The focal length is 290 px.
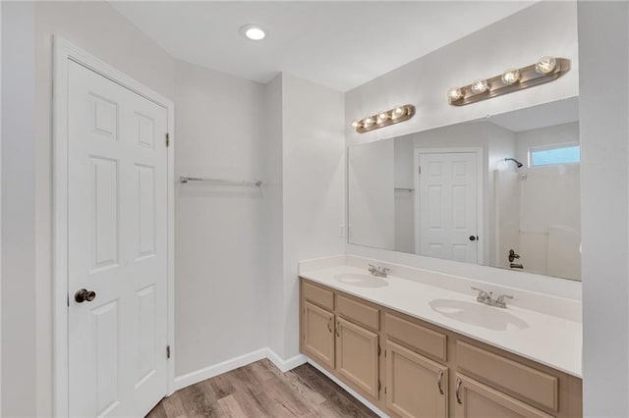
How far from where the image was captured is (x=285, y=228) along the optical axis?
2408 millimetres

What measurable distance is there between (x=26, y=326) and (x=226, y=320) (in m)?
1.41

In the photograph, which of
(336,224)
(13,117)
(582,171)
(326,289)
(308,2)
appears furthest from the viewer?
(336,224)

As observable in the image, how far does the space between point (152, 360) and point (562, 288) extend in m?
2.47

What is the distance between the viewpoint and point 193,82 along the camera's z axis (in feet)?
7.38

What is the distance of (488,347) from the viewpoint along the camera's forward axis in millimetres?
1305

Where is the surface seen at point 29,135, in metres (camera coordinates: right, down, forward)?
(-1.15, -0.30, 1.18)

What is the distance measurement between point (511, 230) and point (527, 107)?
2.36ft

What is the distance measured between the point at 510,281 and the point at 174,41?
8.54ft

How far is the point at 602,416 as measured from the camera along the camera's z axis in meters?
0.48

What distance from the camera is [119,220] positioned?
1.66 metres

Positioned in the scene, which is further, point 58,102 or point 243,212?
point 243,212

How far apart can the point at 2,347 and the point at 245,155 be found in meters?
1.83

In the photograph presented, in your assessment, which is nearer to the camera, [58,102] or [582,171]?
[582,171]

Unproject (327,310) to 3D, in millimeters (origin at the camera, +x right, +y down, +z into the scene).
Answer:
(100, 770, 2209)

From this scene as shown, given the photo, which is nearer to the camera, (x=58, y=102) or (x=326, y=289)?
(x=58, y=102)

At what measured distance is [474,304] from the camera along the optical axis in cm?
174

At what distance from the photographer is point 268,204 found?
8.41 ft

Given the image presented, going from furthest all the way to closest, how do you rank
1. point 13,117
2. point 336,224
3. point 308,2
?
point 336,224 → point 308,2 → point 13,117

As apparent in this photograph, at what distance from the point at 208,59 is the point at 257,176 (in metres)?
0.97

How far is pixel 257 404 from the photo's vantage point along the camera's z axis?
202 centimetres

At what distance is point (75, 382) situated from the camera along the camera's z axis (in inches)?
54.9

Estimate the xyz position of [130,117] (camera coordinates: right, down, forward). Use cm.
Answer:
(-109, -54, 172)
